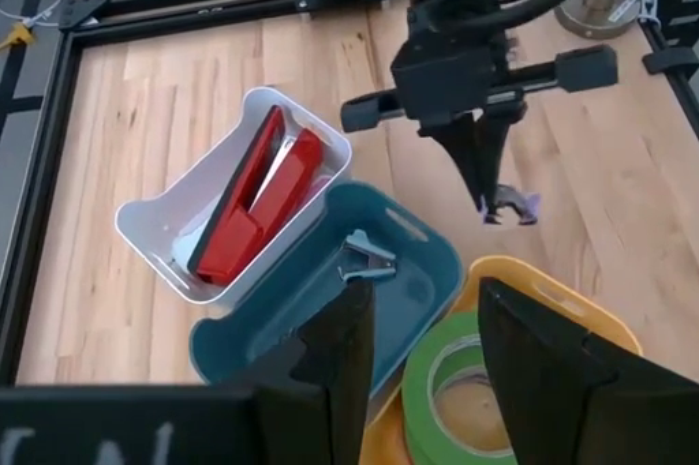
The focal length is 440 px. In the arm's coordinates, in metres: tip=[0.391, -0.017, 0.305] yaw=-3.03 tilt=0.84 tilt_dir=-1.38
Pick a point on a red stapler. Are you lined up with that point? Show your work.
Red stapler: at (255, 190)
Where the gripper would land, going straight down: (434, 402)
Offset right in the image ≈ -0.156 m
Offset up in the image ≈ 0.183 m
Image right, in the arm's axes = (cos(yaw), sin(yaw)) = (cos(-3.03), sin(-3.03)) = (-0.994, -0.111)
Image up, in the arm's axes = (-sin(yaw), cos(yaw)) = (0.111, -0.994)
Move = offset right * image right + offset up * image up = -0.156 * (-0.994, -0.111) + 0.183 * (0.111, -0.994) = (0.175, -0.165) m
New position = tip + move = (0.391, -0.017) + (0.175, -0.165) = (0.566, -0.182) m
Distance to move = sqrt(0.175^2 + (-0.165)^2) = 0.241 m
Lined up (within 0.02 m)? 0.241 >= 0.02, so no
